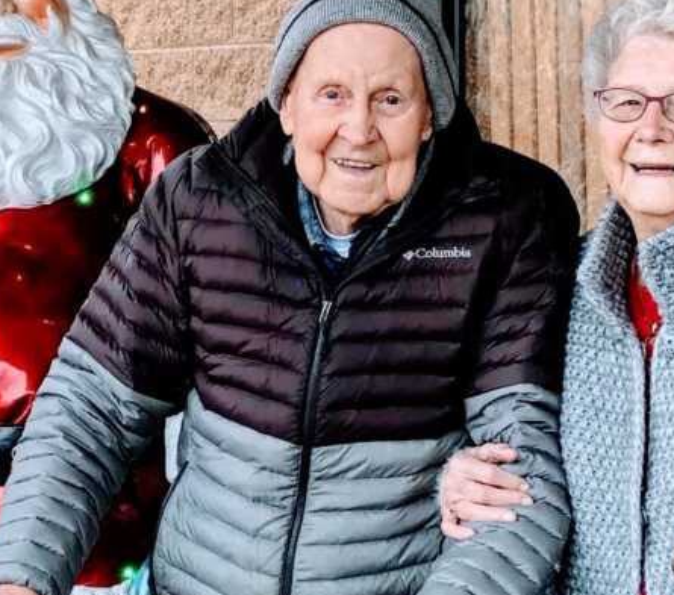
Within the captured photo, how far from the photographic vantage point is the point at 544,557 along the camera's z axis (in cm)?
229

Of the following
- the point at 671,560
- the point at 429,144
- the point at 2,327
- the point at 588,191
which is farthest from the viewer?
the point at 588,191

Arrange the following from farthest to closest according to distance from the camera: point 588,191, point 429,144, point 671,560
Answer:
point 588,191 → point 429,144 → point 671,560

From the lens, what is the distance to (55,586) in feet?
7.96

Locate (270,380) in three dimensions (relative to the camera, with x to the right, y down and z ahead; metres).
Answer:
(-0.10, 0.12, 2.48)

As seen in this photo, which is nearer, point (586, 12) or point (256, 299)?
point (256, 299)

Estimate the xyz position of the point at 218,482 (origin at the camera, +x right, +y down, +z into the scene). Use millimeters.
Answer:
(-176, 276, 2525)

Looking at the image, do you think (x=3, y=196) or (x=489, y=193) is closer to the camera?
(x=489, y=193)

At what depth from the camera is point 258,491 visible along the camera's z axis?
2.47 metres

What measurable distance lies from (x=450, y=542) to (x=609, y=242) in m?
0.49

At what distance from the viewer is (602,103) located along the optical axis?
232 cm

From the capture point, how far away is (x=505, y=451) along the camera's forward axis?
2341 mm

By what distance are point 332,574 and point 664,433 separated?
53 centimetres

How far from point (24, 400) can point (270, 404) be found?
0.98 m

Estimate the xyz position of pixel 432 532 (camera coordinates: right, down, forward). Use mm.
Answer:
(140, 345, 2473)

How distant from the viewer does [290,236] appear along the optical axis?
8.21 ft

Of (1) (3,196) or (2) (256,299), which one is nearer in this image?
(2) (256,299)

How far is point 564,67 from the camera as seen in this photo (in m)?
5.77

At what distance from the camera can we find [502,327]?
2472 mm

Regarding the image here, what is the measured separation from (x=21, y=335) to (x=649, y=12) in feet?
5.06

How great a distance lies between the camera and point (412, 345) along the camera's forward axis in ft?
8.07

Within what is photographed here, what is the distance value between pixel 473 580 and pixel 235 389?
0.50m

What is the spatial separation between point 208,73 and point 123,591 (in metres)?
3.60
